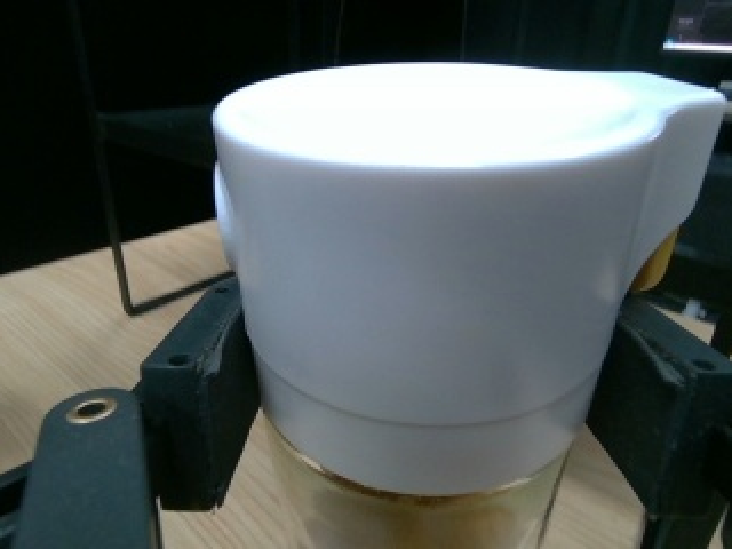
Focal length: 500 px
sensor-to-spot at pixel 140,241 distance (mm)	433
depth to the spot at pixel 204,287 (mm)	360
the spot at pixel 721,28 depth (from camera) (mm)	1516
